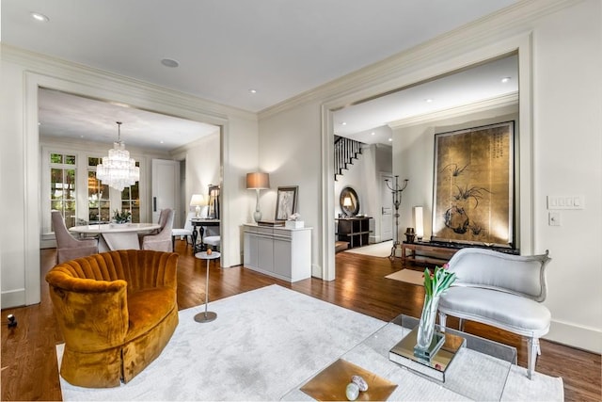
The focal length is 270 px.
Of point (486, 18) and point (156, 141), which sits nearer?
point (486, 18)

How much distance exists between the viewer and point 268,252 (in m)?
4.61

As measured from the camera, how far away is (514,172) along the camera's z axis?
4.34m

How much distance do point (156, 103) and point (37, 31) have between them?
1.48 metres

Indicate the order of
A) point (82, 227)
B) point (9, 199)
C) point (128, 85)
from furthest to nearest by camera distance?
point (82, 227), point (128, 85), point (9, 199)

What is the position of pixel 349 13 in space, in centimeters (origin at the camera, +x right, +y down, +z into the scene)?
(46, -179, 262)

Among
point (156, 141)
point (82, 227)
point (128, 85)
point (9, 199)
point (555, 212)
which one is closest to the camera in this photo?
point (555, 212)

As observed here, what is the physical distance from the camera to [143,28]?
281 cm

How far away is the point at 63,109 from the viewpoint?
5.28 metres

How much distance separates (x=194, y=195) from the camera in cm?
754

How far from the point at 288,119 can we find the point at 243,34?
6.69 feet

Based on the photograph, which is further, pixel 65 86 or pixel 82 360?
pixel 65 86

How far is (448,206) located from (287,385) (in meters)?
4.46

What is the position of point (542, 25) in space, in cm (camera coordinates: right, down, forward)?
(215, -156, 243)

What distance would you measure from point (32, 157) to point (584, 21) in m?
5.72

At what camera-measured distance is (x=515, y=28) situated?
101 inches

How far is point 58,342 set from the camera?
2.39 meters

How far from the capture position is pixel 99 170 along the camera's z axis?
5492mm

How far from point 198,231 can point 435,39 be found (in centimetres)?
663

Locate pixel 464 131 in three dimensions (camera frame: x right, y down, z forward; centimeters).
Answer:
(294, -125, 492)

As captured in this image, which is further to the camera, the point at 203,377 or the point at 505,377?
the point at 203,377

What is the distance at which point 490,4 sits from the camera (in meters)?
2.50

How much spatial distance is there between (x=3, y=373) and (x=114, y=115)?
4.98 m
